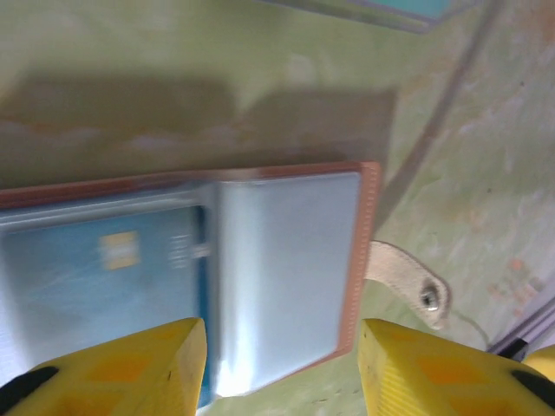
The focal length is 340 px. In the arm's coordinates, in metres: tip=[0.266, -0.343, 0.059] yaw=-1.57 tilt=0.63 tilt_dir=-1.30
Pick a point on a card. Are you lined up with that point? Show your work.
Card: at (104, 260)
Going straight down, the gripper lands at: (230, 267)
Error right in the picture ≈ -0.039 m
Error up in the picture ≈ 0.014 m
Picture right, in the arm's axes = (cos(yaw), sin(yaw)) = (cos(-1.57), sin(-1.57)) = (0.001, -1.000)
Picture up, in the arm's axes = (-sin(yaw), cos(yaw)) = (1.000, 0.001)
Move = error right × picture right + error up × picture up = -0.039 × (0.001, -1.000) + 0.014 × (1.000, 0.001) = (0.014, 0.039) m
Goal = tip + move = (0.266, -0.343) + (0.014, 0.039) = (0.280, -0.304) m
Distance to move = √(0.014² + 0.039²) = 0.041 m
Lined up (within 0.02 m)? 0.041 ≥ 0.02, so no
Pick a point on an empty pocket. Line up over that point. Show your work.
Empty pocket: at (286, 260)
Going straight down, the gripper lands at: (230, 267)
Error right in the picture ≈ 0.024 m
Error up in the picture ≈ -0.005 m (measured parallel to the ground, though from here the point appears above the landing spot)
Picture right, in the arm's axes = (cos(yaw), sin(yaw)) = (cos(-1.57), sin(-1.57)) = (0.001, -1.000)
Picture up, in the arm's axes = (-sin(yaw), cos(yaw)) = (1.000, 0.001)
Move = error right × picture right + error up × picture up = 0.024 × (0.001, -1.000) + (-0.005) × (1.000, 0.001) = (-0.005, -0.024) m
Goal = tip + move = (0.266, -0.343) + (-0.005, -0.024) = (0.261, -0.367) m
Distance to move = √((-0.005)² + (-0.024)²) = 0.025 m
Lined up to begin with (within 0.02 m)? 0.025 ≥ 0.02, so no
